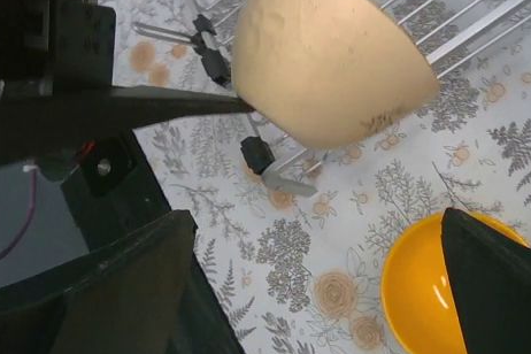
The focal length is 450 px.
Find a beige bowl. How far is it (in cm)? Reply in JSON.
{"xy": [322, 62], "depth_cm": 19.1}
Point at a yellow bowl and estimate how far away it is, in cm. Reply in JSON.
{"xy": [418, 307], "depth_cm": 34.2}
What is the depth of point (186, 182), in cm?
48.0
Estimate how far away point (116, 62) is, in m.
0.549
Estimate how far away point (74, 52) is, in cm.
19.8
